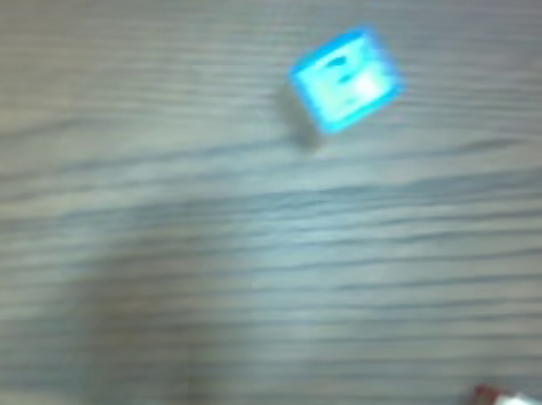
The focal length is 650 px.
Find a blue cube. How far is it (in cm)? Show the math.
Location: (344, 78)
Opposite edges: (326, 46), (366, 115)
Apparent span = sqrt((366 - 326)^2 + (115 - 46)^2) = 80 px
True span: about 2.9 cm
Depth = focal length * true span / apparent span = 650 * 2.9 / 80 = 23.6 cm
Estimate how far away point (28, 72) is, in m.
0.27
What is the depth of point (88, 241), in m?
0.27
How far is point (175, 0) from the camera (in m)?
0.27
